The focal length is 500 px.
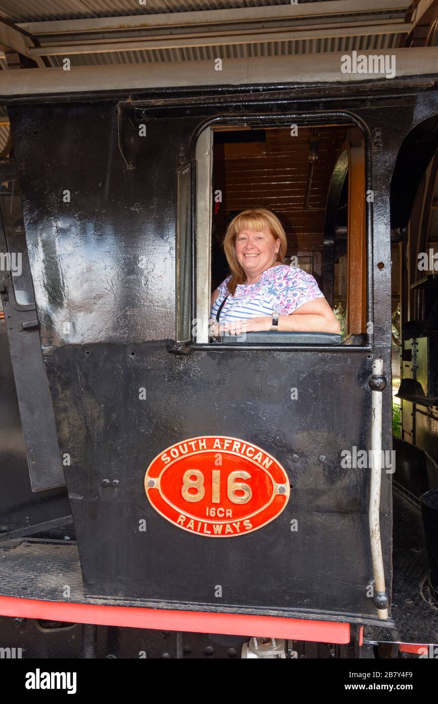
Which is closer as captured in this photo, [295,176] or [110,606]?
[110,606]

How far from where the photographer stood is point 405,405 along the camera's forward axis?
4.51 meters

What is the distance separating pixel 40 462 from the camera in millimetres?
2254

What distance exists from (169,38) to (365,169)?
5.81ft

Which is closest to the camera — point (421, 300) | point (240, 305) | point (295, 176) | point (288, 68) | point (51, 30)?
point (288, 68)

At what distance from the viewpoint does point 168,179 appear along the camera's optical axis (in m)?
1.82

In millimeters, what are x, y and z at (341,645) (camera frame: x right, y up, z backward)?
(541, -1292, -2191)

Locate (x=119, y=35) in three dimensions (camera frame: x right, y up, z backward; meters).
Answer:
(-0.58, 1.83, -2.88)

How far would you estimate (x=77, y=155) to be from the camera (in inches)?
73.7

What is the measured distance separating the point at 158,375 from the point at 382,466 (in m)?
0.86

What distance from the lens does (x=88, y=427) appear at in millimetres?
1926

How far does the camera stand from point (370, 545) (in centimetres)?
174

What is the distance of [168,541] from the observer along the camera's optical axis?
6.21 ft

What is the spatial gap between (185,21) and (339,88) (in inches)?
60.5

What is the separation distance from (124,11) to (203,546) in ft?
9.06

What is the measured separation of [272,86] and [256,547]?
163cm

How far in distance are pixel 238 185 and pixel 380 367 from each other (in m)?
2.27

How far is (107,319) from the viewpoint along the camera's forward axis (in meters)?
1.89

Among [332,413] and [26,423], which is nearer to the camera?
[332,413]

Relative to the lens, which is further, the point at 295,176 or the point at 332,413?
the point at 295,176

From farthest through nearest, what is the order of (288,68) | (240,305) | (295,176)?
(295,176) > (240,305) > (288,68)

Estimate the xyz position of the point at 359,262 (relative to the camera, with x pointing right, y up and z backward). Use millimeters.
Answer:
(632, 400, -2229)

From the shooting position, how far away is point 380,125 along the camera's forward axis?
1.73 metres
